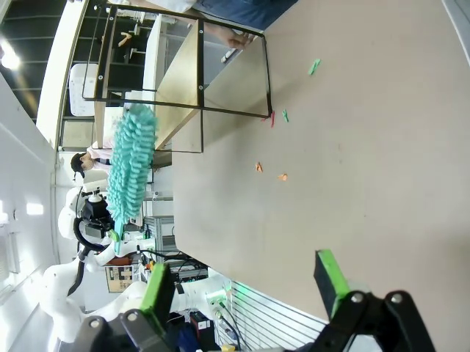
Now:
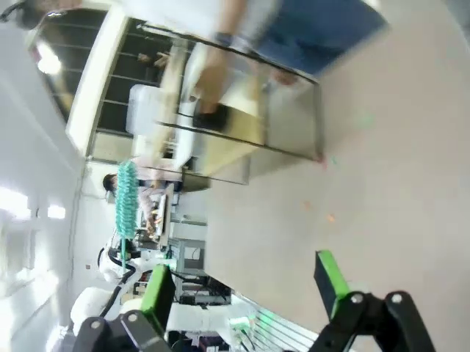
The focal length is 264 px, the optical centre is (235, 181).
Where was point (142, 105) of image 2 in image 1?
[74, 85]
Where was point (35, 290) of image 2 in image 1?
[26, 293]
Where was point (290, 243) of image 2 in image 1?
[249, 210]
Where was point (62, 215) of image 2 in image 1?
[41, 211]
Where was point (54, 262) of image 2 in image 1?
[39, 260]
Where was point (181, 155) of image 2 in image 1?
hidden
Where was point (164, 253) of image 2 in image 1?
[142, 233]
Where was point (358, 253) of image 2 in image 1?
[318, 215]
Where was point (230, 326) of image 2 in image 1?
[207, 301]
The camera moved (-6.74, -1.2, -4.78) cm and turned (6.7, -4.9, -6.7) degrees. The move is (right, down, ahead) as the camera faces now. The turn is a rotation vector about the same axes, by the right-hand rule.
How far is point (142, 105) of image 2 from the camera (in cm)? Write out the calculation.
In image 1: (74, 85)
Lens distortion: too large to triangulate
Depth ~ 55.6 cm
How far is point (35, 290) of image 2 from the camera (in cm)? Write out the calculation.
In image 1: (26, 293)
Lens distortion: too large to triangulate
Depth ~ 283.1 cm
